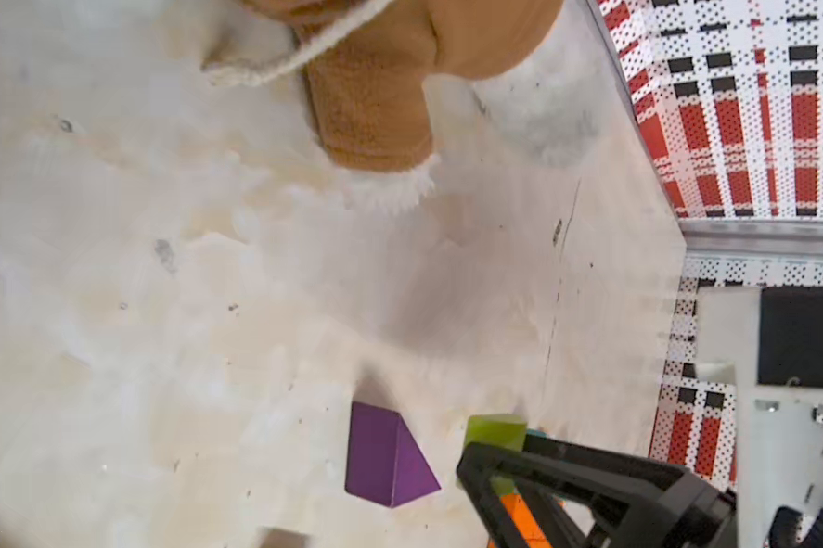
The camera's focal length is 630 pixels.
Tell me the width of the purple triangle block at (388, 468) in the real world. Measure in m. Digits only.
0.03
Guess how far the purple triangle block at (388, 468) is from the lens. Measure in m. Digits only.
0.28
